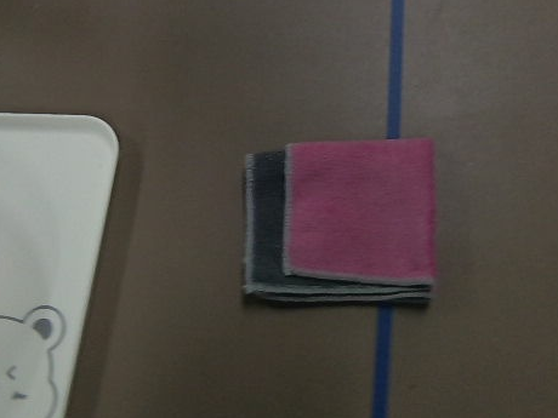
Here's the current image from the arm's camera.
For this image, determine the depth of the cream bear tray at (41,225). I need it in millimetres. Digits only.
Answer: 422
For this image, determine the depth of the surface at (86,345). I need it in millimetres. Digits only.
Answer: 396
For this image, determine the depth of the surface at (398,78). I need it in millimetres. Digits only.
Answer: 444
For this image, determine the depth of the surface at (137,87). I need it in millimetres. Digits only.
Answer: 453
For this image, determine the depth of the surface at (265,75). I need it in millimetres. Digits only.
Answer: 453
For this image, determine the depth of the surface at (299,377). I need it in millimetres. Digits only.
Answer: 393
